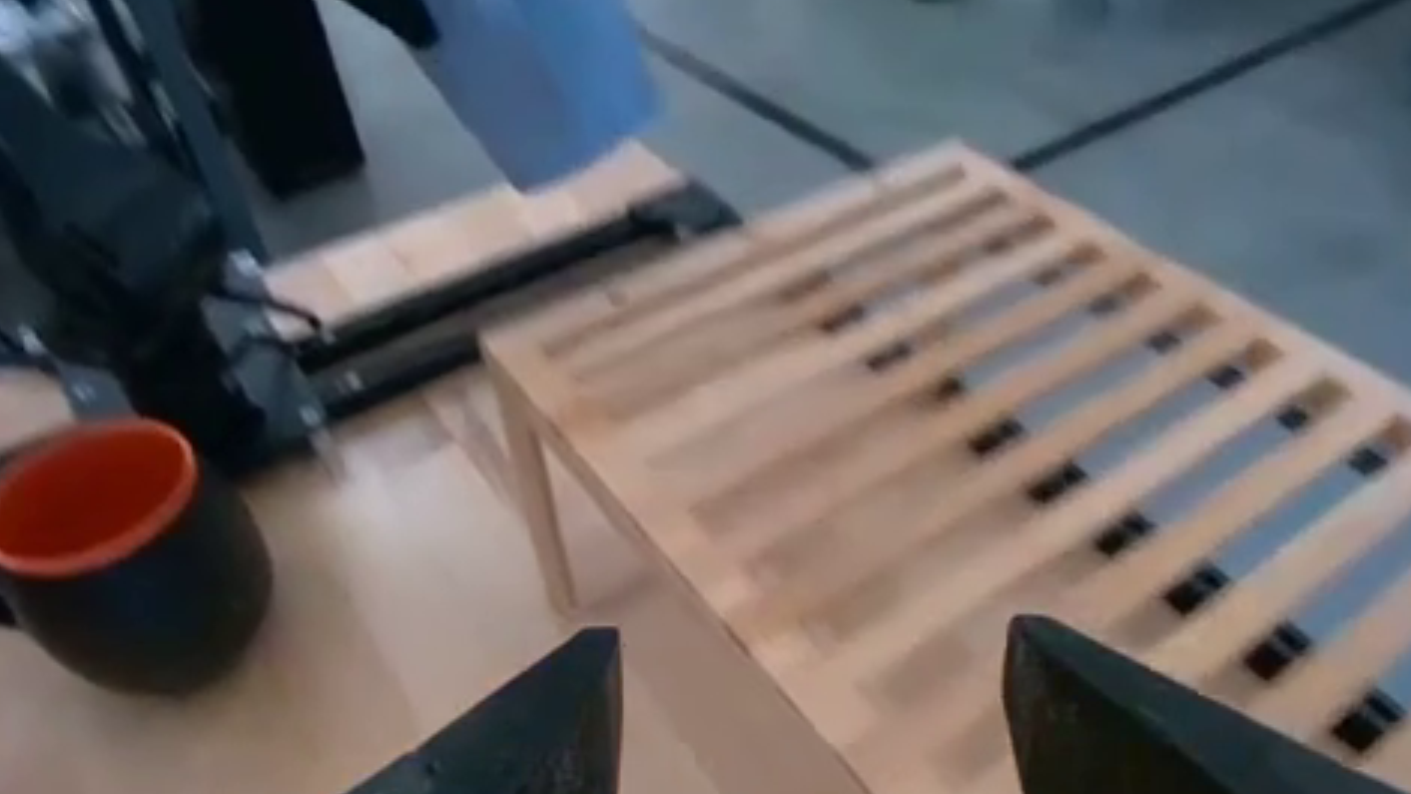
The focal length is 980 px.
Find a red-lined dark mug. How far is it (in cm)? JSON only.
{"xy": [124, 546], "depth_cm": 39.3}
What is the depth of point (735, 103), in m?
2.773
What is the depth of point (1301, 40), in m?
2.891
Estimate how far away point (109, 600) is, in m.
0.400
